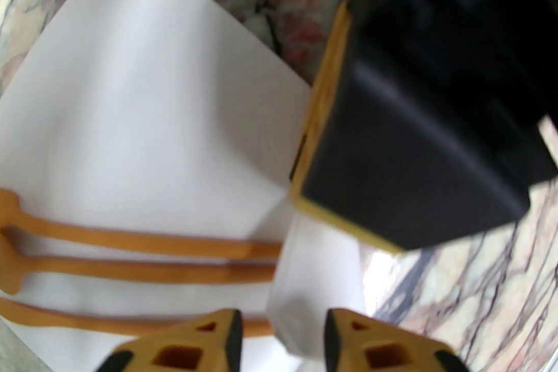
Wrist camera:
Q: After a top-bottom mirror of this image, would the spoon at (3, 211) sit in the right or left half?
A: left
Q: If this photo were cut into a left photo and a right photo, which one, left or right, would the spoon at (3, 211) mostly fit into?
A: left
